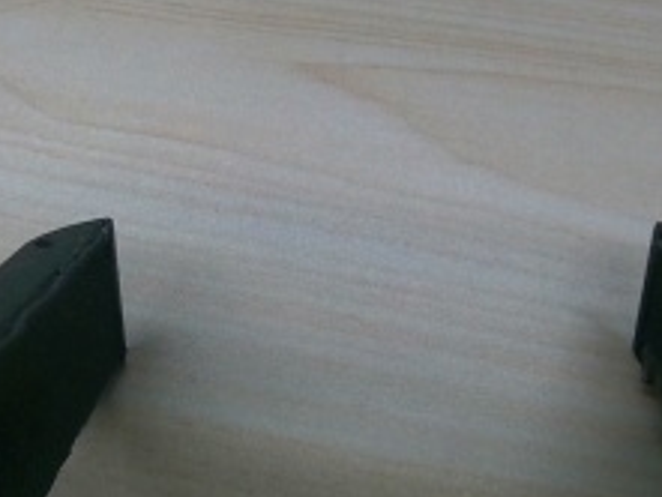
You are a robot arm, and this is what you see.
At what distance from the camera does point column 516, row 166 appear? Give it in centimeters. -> Maybe 11.7 cm.
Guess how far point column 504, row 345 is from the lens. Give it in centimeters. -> About 10.3 cm from the camera.
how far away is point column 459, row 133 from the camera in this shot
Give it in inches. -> It's roughly 4.7 in from the lens.
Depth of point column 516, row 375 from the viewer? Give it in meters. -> Estimated at 0.100 m.
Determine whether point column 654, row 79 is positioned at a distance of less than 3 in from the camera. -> no
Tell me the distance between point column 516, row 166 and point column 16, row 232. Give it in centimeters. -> That's roughly 8.8 cm.
